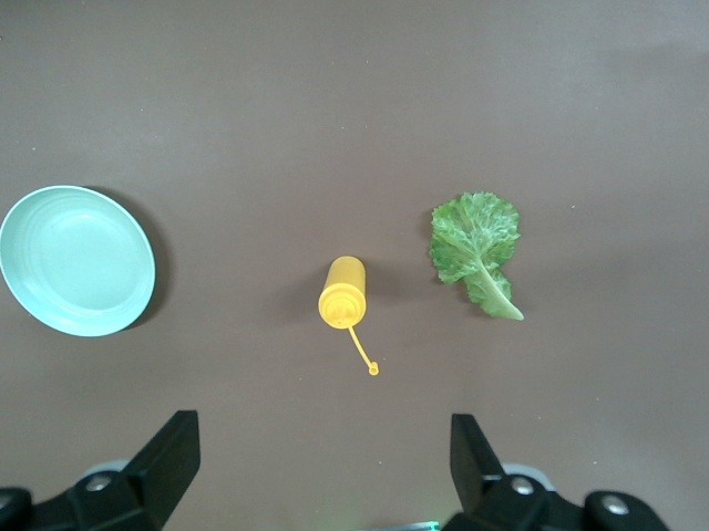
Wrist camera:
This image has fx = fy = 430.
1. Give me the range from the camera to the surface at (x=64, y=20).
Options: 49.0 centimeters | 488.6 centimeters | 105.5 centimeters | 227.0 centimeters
49.0 centimeters
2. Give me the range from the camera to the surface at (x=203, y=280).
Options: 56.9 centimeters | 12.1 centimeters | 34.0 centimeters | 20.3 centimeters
56.9 centimeters
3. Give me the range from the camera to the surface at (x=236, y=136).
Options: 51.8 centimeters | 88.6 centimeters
51.8 centimeters
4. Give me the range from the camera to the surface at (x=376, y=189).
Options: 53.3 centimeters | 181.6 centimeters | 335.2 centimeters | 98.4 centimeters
53.3 centimeters
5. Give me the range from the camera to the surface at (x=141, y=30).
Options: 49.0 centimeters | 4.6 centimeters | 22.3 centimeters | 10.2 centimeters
49.0 centimeters
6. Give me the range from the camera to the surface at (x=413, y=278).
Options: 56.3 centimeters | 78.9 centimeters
56.3 centimeters
